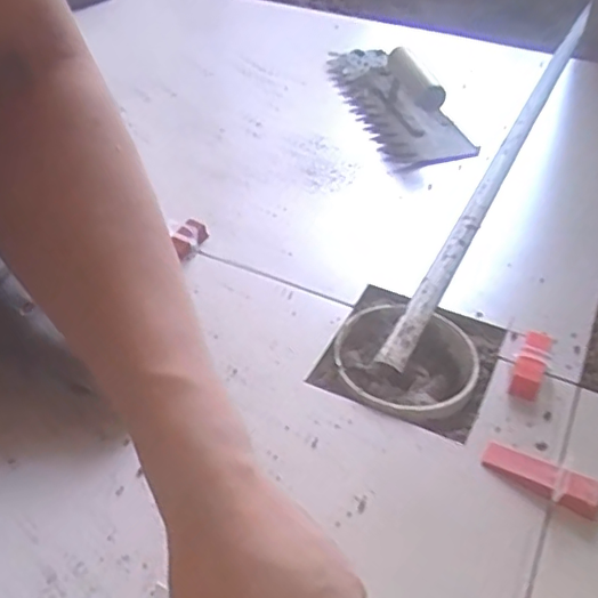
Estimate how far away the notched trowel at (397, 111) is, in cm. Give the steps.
Edge pixels: (330, 52), (478, 154)
Actual size ≈ 21.2 cm
Size in pixels = sqrt((478 - 330)^2 + (154 - 52)^2) = 180 px
Focal length ≈ 640 px
Depth = focal length * actual size / size in pixels = 640 * 21.2 / 180 = 75.4 cm
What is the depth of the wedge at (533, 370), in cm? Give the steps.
Edge pixels: (543, 332), (518, 397)
Actual size ≈ 5.3 cm
Size in pixels = sqrt((543 - 518)^2 + (397 - 332)^2) = 70 px
Depth = focal length * actual size / size in pixels = 640 * 5.3 / 70 = 48.5 cm
